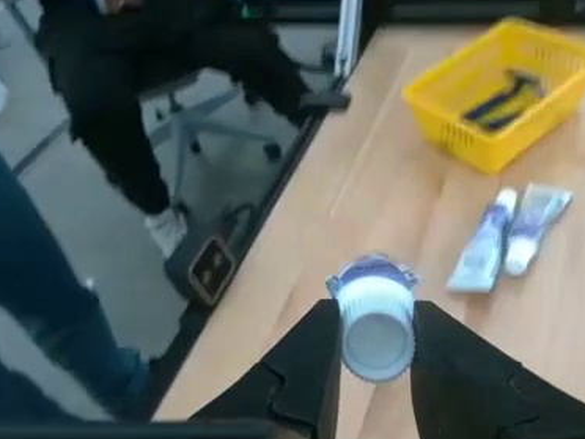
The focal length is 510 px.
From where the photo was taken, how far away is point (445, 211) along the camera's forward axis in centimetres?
43.0

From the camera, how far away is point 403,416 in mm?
325

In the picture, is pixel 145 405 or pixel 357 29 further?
pixel 357 29

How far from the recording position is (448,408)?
0.251 ft

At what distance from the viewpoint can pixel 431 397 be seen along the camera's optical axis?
0.084 metres

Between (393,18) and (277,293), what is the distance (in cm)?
41.7

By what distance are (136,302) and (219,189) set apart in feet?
1.462

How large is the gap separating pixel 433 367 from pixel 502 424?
0.96 inches

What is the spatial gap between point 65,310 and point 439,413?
104.1cm

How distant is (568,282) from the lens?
355 millimetres

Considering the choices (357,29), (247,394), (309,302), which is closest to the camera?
(247,394)

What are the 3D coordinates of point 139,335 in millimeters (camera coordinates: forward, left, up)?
(1473, 431, -331)

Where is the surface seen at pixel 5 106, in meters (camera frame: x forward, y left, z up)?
(2.694, 1.440, 0.570)

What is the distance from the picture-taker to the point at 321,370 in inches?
2.84

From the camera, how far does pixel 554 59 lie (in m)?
0.469

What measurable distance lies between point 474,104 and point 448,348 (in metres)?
0.476

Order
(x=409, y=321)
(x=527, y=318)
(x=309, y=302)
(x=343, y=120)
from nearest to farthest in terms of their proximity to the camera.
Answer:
1. (x=409, y=321)
2. (x=527, y=318)
3. (x=309, y=302)
4. (x=343, y=120)

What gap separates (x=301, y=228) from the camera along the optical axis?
1.512 ft

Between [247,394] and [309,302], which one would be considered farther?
[309,302]

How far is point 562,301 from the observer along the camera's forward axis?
1.140 ft

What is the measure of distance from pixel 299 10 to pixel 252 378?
71.4cm

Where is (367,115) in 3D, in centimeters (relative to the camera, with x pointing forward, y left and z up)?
(54.6, -8.1, 11.1)

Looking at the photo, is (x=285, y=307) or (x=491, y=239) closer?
(x=491, y=239)
